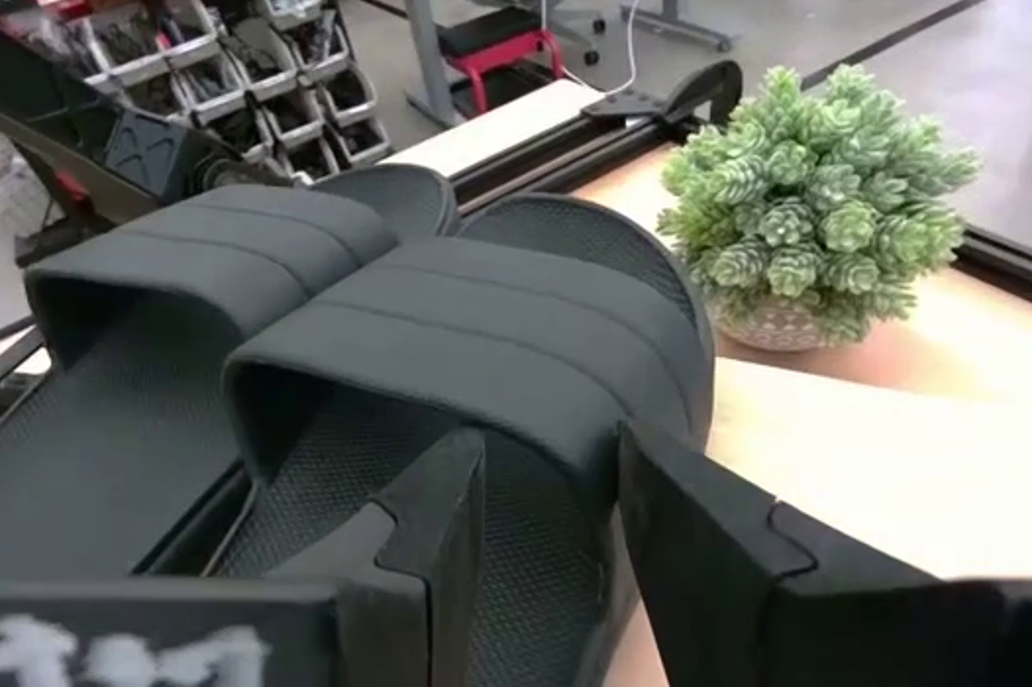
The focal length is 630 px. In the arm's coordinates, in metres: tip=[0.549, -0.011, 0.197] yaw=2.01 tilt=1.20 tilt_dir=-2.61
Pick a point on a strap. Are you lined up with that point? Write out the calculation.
Strap: at (516, 336)
Where the gripper would land if lowered vertically: (548, 444)
Offset right in the picture ≈ -0.005 m
Offset up in the picture ≈ 0.023 m
Picture right, in the arm's axes = (cos(yaw), sin(yaw)) = (cos(2.01), sin(2.01)) = (-0.425, 0.905)
Picture up, in the arm's axes = (-sin(yaw), cos(yaw)) = (-0.905, -0.425)
Move = offset right × picture right + offset up × picture up = -0.005 × (-0.425, 0.905) + 0.023 × (-0.905, -0.425) = (-0.019, -0.014) m
New position = tip + move = (0.549, -0.011) + (-0.019, -0.014) = (0.530, -0.025) m
Length of the move = √((-0.019)² + (-0.014)²) = 0.024 m
Lined up (within 0.02 m)? 0.024 ≥ 0.02, so no
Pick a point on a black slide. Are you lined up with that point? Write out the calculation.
Black slide: at (67, 499)
Where the gripper would land if lowered vertically: (548, 444)
Offset right in the picture ≈ -0.131 m
Offset up in the picture ≈ 0.024 m, after correcting for the viewing angle (in raw pixels, the point is below the landing spot)
Picture right, in the arm's axes = (cos(yaw), sin(yaw)) = (cos(2.01), sin(2.01)) = (-0.425, 0.905)
Picture up, in the arm's axes = (-sin(yaw), cos(yaw)) = (-0.905, -0.425)
Move = offset right × picture right + offset up × picture up = -0.131 × (-0.425, 0.905) + 0.024 × (-0.905, -0.425) = (0.034, -0.129) m
New position = tip + move = (0.549, -0.011) + (0.034, -0.129) = (0.583, -0.140) m
Length of the move = √(0.034² + (-0.129)²) = 0.133 m
Lined up (within 0.02 m)? 0.133 ≥ 0.02, so no
